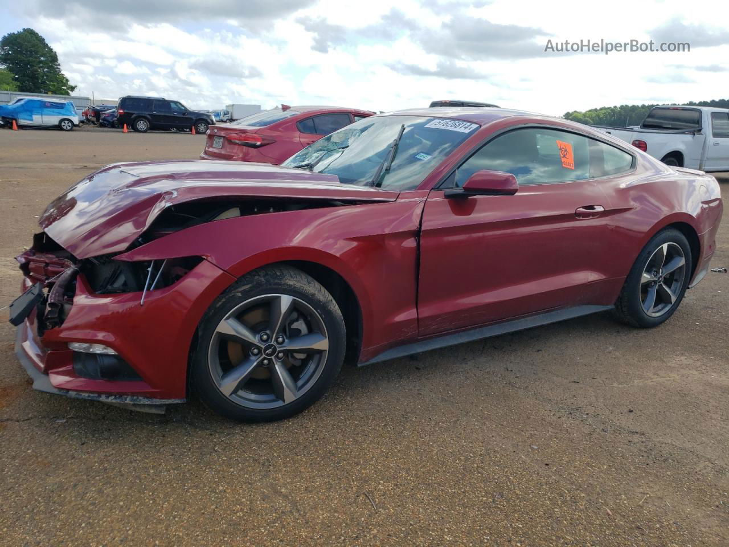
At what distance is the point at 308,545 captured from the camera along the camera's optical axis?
2135 millimetres

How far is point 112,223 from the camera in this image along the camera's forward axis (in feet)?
8.96

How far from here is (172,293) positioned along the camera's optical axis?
256 centimetres

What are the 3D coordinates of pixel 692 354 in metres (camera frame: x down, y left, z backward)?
(0.56, -2.25, -4.10)

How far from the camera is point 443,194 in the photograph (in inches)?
129

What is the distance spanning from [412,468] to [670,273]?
293 cm

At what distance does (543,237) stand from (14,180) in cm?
1044

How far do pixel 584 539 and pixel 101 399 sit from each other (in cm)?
203

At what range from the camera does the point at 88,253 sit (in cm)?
265

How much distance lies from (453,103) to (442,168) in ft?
27.0

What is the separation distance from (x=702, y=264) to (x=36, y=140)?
23374 millimetres

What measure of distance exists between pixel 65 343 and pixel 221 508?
1.00m

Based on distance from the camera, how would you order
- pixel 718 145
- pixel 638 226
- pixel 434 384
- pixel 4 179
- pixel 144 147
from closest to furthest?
1. pixel 434 384
2. pixel 638 226
3. pixel 4 179
4. pixel 718 145
5. pixel 144 147

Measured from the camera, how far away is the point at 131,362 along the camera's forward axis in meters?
2.55

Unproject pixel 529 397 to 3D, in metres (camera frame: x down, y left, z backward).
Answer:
(0.70, -0.93, -3.35)

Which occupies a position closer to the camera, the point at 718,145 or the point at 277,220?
the point at 277,220

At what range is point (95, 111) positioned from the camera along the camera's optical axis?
38312 millimetres

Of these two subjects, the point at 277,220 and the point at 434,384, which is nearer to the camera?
the point at 277,220

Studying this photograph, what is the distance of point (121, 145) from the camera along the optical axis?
837 inches

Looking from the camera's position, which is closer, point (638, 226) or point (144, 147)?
point (638, 226)

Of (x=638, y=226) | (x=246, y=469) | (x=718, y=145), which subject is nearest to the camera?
(x=246, y=469)

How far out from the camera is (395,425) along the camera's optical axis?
2977 millimetres

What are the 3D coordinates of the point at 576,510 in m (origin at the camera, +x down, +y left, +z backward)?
(0.95, -0.85, -2.41)
